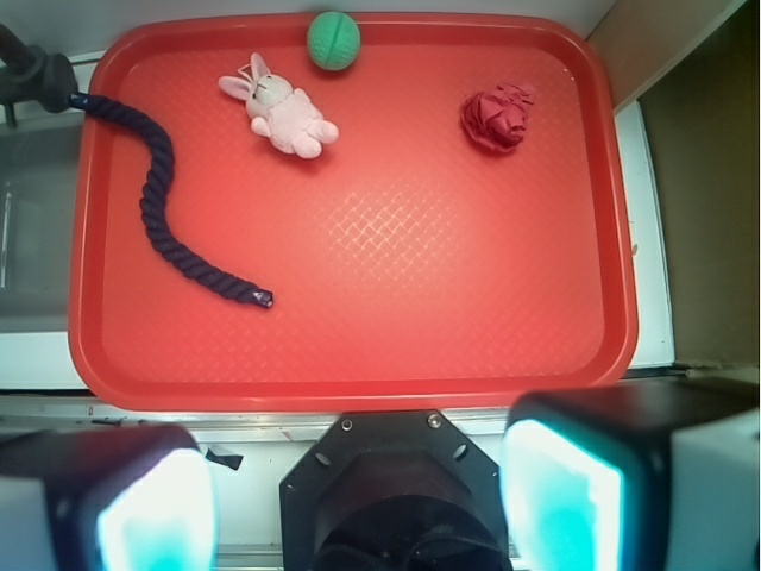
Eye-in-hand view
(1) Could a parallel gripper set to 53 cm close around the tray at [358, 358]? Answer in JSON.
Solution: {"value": true}
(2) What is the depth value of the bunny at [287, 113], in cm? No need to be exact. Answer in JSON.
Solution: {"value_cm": 26}
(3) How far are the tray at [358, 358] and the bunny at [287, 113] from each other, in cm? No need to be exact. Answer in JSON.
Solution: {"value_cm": 18}
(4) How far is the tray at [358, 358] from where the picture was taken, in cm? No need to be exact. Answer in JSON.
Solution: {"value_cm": 28}
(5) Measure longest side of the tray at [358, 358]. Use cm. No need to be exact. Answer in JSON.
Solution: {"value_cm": 40}
